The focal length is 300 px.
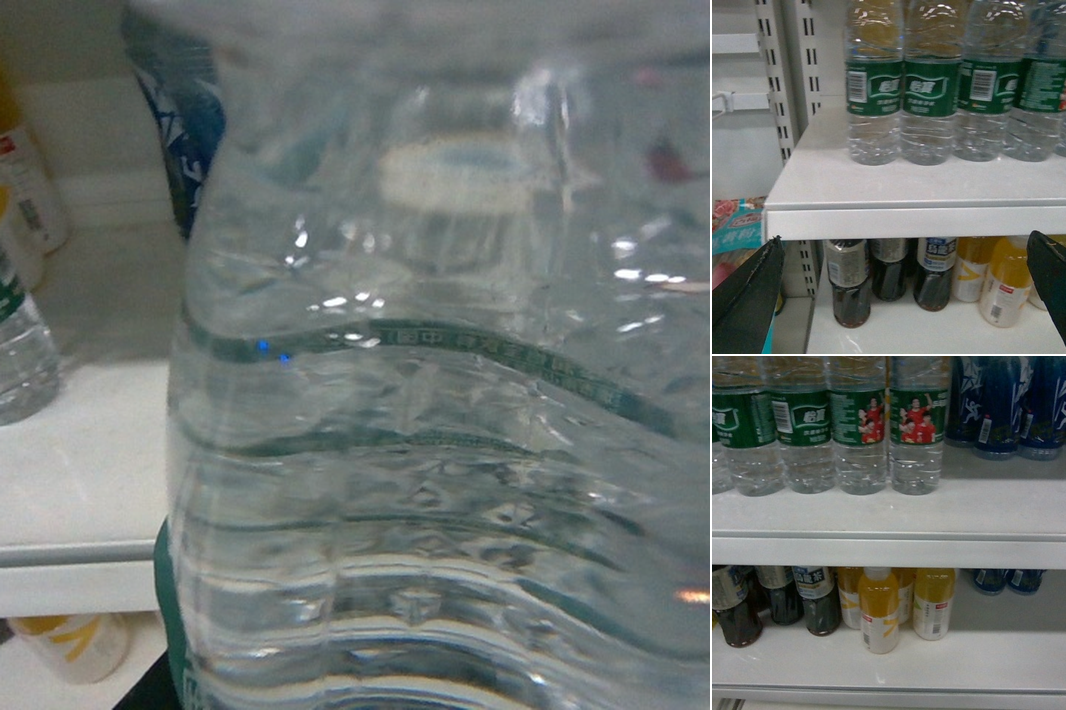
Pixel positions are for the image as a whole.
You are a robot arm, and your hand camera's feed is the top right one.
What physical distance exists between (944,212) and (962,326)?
0.309m

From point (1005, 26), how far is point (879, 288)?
17.06 inches

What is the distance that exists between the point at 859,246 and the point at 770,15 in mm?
425

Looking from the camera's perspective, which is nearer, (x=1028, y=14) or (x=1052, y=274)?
(x=1052, y=274)

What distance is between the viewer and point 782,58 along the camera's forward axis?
21.64 inches

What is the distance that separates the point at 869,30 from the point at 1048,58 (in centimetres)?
18.5

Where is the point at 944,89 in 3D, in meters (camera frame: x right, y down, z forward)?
(0.056, -0.090, 0.307)

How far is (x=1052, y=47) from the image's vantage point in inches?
12.05

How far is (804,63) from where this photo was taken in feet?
1.791

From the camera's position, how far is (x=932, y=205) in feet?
0.942

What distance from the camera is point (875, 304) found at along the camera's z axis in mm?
524

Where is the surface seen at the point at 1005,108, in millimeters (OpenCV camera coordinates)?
(129, -76, 334)

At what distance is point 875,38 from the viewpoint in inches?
11.36

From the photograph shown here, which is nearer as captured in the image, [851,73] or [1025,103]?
[851,73]

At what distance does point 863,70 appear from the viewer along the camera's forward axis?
0.979 ft

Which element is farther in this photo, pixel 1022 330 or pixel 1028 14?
pixel 1022 330

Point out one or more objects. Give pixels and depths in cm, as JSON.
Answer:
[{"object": "teal snack bag", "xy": [714, 251], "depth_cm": 50.8}]

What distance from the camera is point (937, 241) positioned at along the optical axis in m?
0.437
